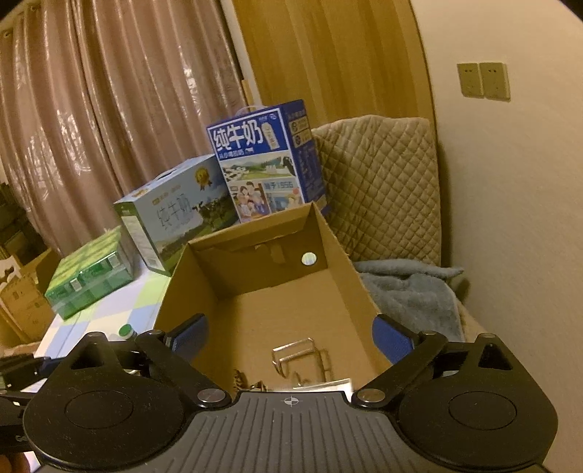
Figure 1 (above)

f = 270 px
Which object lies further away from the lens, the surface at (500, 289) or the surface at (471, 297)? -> the surface at (471, 297)
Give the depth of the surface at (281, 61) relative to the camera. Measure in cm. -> 56.2 centimeters
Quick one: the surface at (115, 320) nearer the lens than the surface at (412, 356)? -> nope
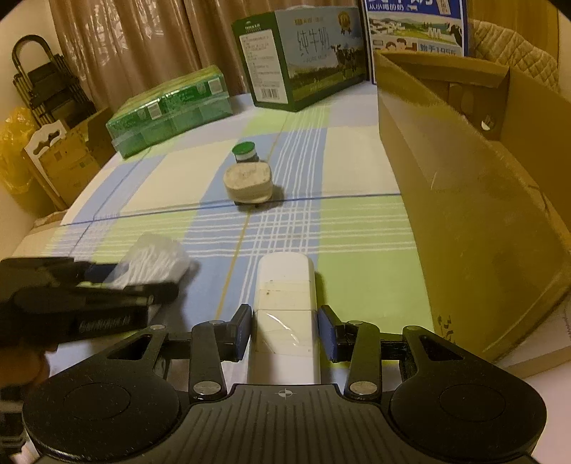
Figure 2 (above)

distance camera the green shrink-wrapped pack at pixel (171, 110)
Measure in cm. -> 45.3 centimeters
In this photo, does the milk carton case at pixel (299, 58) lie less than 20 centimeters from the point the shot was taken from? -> nope
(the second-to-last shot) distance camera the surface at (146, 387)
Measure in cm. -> 5.5 centimeters
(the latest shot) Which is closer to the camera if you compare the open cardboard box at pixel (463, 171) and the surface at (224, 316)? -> the open cardboard box at pixel (463, 171)
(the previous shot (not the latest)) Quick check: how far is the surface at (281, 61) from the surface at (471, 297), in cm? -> 92.8 centimeters
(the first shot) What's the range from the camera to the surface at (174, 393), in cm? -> 5.5 centimeters
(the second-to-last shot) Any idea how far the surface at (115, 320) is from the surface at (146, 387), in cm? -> 59.0 centimeters
